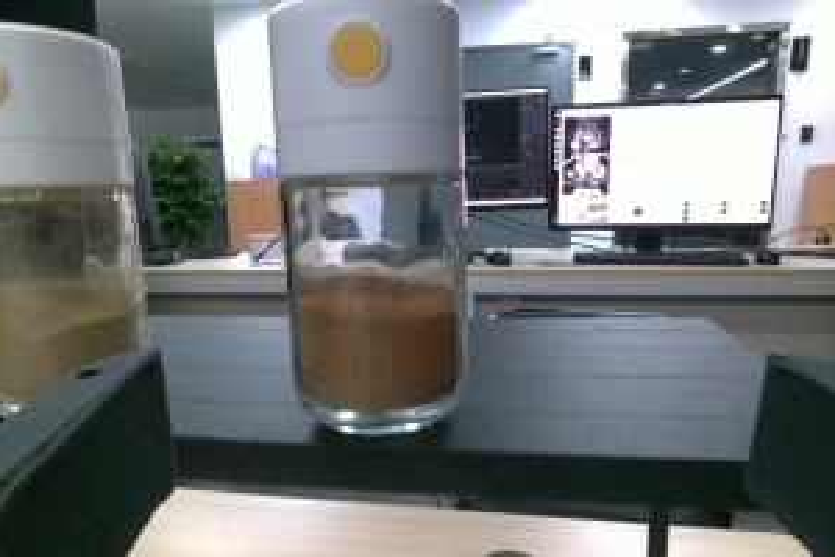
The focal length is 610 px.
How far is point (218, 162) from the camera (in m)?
4.872
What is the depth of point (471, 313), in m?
1.575
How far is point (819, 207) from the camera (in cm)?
380.4
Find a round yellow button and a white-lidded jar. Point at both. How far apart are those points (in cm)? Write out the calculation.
Round yellow button: pixel (357, 43), depth ≈ 15.9 cm
White-lidded jar: pixel (23, 93), depth ≈ 18.2 cm
Offset across the image ≈ 10.3 cm
Depth offset = 18.2 − 15.9 = 2.3 cm
Total distance = √(offset across the image² + depth offset²) = √(10.3² + 2.3²) = 10.6 cm
